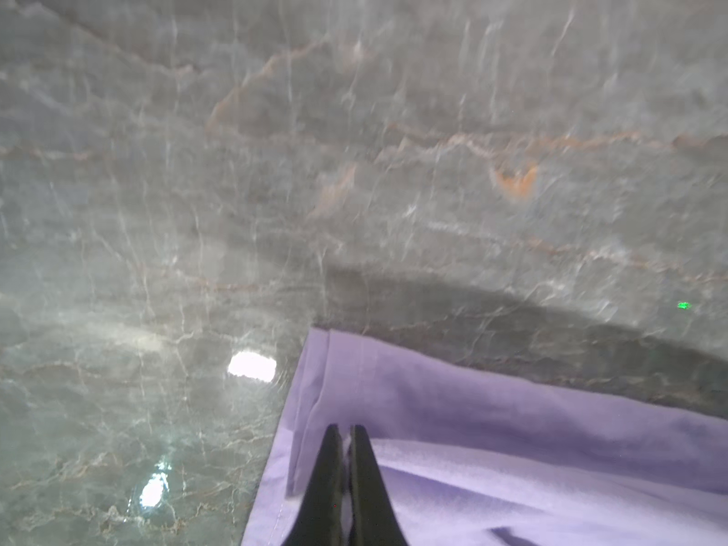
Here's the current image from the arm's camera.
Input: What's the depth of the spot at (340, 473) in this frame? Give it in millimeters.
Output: about 75 mm
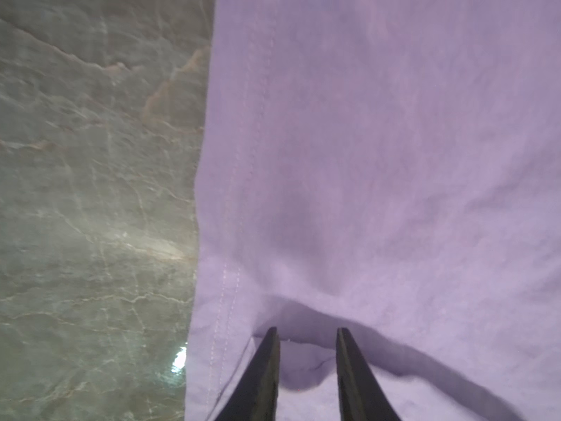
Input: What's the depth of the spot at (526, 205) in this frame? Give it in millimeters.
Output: about 88 mm
